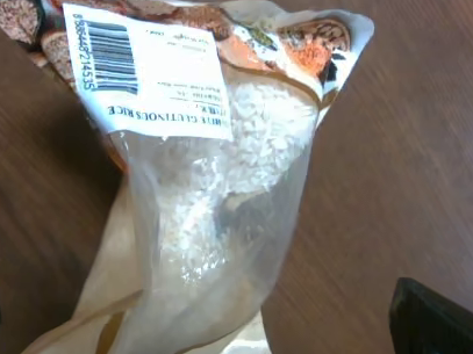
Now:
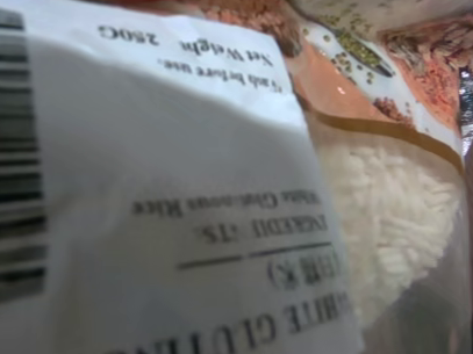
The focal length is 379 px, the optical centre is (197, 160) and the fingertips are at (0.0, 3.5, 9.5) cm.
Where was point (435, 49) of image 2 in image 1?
[316, 37]
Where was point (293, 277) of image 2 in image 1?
[205, 110]
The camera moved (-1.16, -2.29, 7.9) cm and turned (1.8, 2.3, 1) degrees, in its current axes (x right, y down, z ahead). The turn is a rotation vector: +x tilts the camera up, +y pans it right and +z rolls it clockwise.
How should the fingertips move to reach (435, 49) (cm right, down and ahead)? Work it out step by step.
Match in image 1: (316, 37)
Lens distortion: small
Corrected for the turn = (316, 37) rotated by (-1.8, -2.3, -1) degrees = (296, 49)
Disparity in x = 296 − 435 = -139 px
Pixels from centre = 296 − 197 = 99 px
Depth = (focal length × move right − pixels from centre × move ahead) ÷ disparity = (379 × (-1.16) − 99 × 7.9) ÷ (-139) = (-439.64 − 782.1) ÷ (-139) = -1221.74 ÷ (-139) = 8.8 cm
Right of the camera = (x − centre x) × depth ÷ focal length = (435 − 197) × 8.8 ÷ 379 = 5.5 cm
Down from the camera = (y − centre y) × depth ÷ focal length = (49 − 160) × 8.8 ÷ 379 = -2.6 cm
Offset = (right, down, depth) − fingertips = (5.5, -2.6, 8.8) − (0.0, 3.5, 9.5) = (5.5, -6.1, -0.7) cm
Between the fingers? no
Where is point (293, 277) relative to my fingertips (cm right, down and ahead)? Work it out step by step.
Match in image 1: (205, 110)
Lens distortion: small
Corrected for the turn = (205, 110) rotated by (-1.8, -2.3, -1) degrees = (189, 122)
Disparity in y = 122 − 277 = -155 px
Pixels from centre = 122 − 160 = -38 px
Depth = (focal length × move down − pixels from centre × move ahead) ÷ disparity = (379 × (-2.29) − (-38) × 7.9) ÷ (-155) = (-867.91 − (-300.2)) ÷ (-155) = -567.71 ÷ (-155) = 3.7 cm
Right of the camera = (x − centre x) × depth ÷ focal length = (293 − 197) × 3.7 ÷ 379 = 0.9 cm
Down from the camera = (y − centre y) × depth ÷ focal length = (277 − 160) × 3.7 ÷ 379 = 1.1 cm
Offset = (right, down, depth) − fingertips = (0.9, 1.1, 3.7) − (0.0, 3.5, 9.5) = (0.9, -2.4, -5.8) cm
Between the fingers? no
